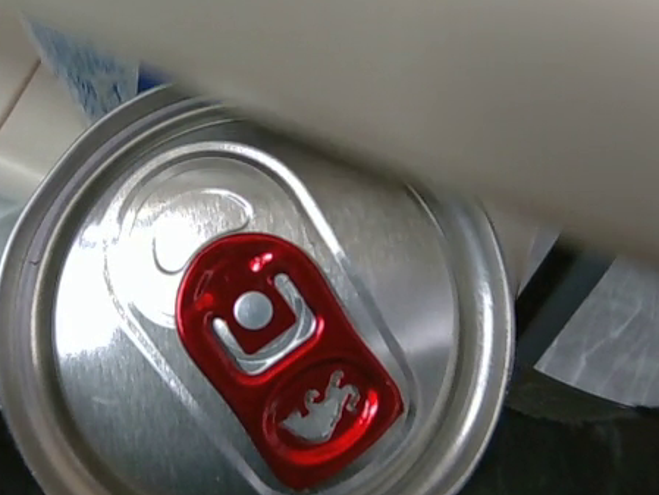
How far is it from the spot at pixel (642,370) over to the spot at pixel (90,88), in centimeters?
Around 25.8 centimeters.

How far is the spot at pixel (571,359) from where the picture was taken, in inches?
Depth: 10.5 inches.

